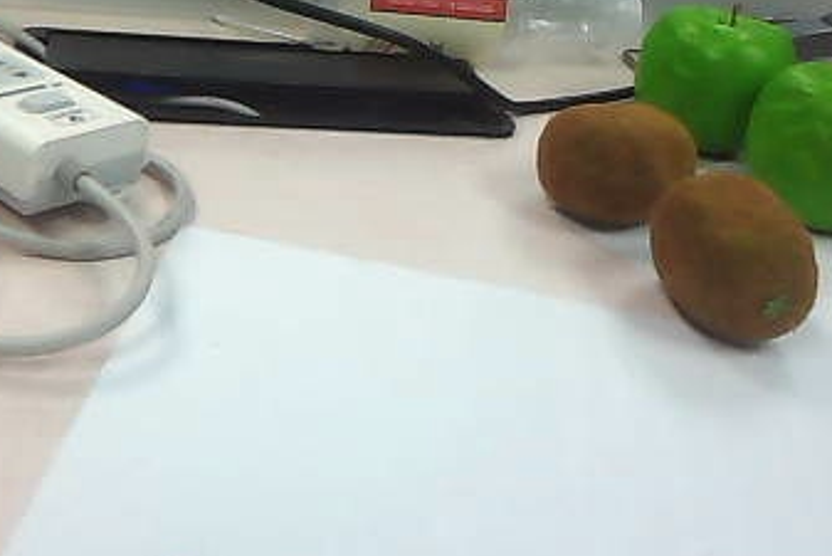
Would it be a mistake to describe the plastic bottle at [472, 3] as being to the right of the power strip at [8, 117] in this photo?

no

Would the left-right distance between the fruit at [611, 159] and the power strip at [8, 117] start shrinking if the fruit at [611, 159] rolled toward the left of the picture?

yes

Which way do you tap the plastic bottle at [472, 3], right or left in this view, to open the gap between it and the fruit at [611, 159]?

left

